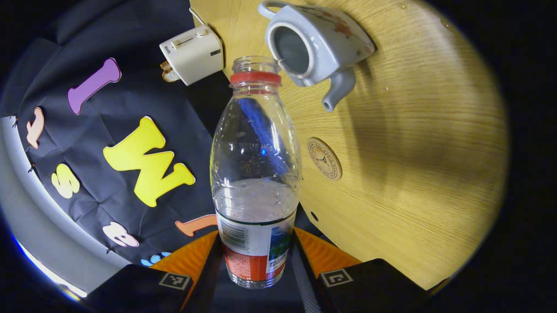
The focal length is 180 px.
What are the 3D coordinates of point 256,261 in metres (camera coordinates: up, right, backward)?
(-0.081, -0.012, -0.096)

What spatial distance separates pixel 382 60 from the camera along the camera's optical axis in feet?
0.385

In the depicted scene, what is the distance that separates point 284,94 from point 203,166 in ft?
1.408

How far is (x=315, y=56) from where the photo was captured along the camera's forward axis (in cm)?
10.3

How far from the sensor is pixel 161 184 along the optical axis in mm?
566

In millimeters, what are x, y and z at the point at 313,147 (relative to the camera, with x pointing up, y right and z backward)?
(23, 78, -378)

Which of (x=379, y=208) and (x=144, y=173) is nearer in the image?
(x=379, y=208)

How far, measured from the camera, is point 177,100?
1.640ft

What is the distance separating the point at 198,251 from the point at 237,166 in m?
0.072

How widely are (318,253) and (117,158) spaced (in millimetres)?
775

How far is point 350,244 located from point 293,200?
0.585 meters

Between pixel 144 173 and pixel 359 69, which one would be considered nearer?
pixel 359 69

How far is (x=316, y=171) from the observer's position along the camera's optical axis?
0.454 m

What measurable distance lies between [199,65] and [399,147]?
0.445 m

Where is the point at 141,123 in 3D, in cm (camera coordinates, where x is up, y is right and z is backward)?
(14.1, -49.5, -47.5)

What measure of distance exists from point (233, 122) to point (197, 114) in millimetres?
540

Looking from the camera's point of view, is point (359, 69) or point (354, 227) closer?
point (359, 69)

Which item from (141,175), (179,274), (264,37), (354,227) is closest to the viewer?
(179,274)

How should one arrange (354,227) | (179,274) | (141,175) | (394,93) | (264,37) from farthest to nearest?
(141,175) > (354,227) > (264,37) > (394,93) > (179,274)

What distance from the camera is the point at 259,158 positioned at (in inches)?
3.32

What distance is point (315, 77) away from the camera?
122 mm

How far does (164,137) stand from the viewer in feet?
1.704

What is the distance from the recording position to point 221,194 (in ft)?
0.290
